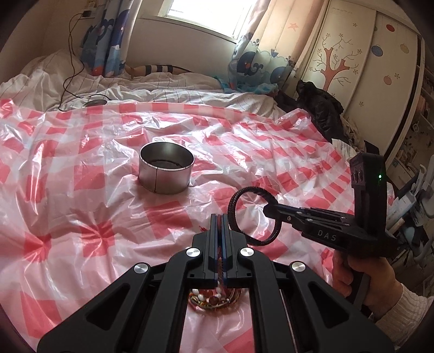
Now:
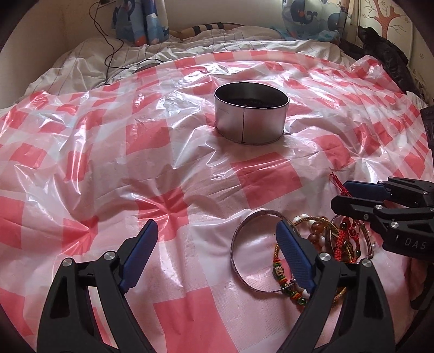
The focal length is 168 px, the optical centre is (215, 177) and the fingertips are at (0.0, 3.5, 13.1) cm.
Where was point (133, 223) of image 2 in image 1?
[78, 242]
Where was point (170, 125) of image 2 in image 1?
[105, 172]
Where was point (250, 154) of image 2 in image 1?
[159, 201]
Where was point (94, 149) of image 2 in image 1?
[49, 179]
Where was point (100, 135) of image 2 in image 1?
[53, 167]
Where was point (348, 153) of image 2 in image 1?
[241, 201]
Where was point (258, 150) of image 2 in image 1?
[165, 199]
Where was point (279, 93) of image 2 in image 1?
[189, 155]
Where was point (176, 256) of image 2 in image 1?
[107, 266]
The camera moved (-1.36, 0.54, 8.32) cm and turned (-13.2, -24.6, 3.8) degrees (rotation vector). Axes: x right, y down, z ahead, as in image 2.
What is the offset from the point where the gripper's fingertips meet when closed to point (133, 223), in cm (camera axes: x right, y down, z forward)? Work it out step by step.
Same point in image 1: (78, 242)
Lens distortion: too large to triangulate
Estimated depth ~ 14.5 cm
Right of the camera ~ -8.0 cm
Down from the camera ~ 4.5 cm
From the fingertips = (right, down, depth) - fingertips = (-8.0, 4.5, 14.5) - (0.0, 3.5, 13.1) = (-8.0, 1.0, 1.4) cm
Between the fingers? no
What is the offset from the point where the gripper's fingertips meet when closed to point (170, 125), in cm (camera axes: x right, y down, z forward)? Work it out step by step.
Same point in image 1: (105, 172)
Lens distortion: too large to triangulate
Estimated depth ~ 20.4 cm
Right of the camera ~ -5.9 cm
Down from the camera ~ -6.7 cm
From the fingertips = (right, down, depth) - fingertips = (-5.9, -6.7, 20.4) - (0.0, 3.5, 13.1) = (-5.9, -10.2, 7.3) cm
Between the fingers? no
